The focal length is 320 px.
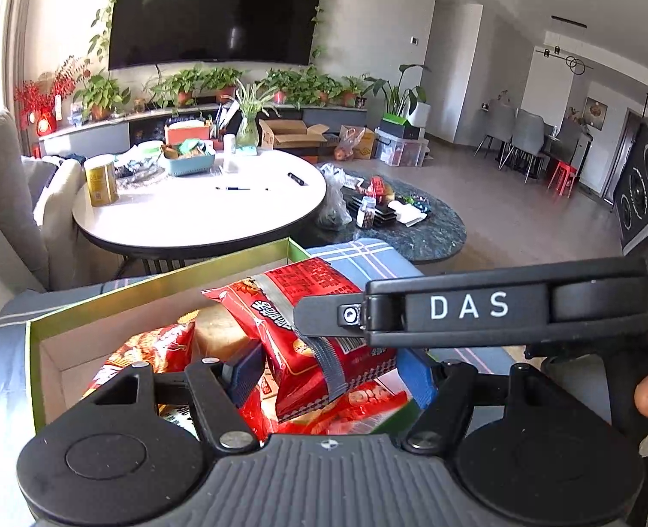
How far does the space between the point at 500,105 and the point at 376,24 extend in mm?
2058

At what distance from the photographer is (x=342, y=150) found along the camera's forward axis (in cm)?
253.9

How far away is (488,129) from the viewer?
12.187ft

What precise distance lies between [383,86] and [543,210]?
2.014 m

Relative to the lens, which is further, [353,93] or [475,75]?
[475,75]

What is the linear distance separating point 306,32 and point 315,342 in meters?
2.781

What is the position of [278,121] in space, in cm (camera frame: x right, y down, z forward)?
(-34.6, -108.4, 228.2)

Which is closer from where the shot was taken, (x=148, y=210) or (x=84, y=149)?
(x=148, y=210)

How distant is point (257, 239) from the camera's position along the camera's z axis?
0.653 metres

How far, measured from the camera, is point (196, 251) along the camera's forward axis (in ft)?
1.954

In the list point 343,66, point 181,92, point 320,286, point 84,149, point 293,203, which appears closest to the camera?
point 320,286

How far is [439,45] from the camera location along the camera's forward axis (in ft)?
10.667

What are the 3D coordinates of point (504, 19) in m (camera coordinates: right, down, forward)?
(2.519, -3.460, 3.005)

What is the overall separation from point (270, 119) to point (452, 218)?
5.787 feet

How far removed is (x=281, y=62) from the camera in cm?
221.0

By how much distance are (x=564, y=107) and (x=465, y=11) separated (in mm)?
2270

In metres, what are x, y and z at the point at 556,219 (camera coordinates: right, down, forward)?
(2.295, -0.445, 2.567)

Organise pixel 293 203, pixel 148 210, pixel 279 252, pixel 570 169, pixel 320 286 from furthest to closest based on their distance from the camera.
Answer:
pixel 570 169, pixel 293 203, pixel 148 210, pixel 279 252, pixel 320 286

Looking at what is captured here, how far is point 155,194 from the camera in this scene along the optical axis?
757 millimetres

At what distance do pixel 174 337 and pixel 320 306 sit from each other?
143 mm

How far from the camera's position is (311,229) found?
865 mm

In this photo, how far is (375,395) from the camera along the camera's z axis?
0.211 meters

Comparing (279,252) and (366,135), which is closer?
(279,252)
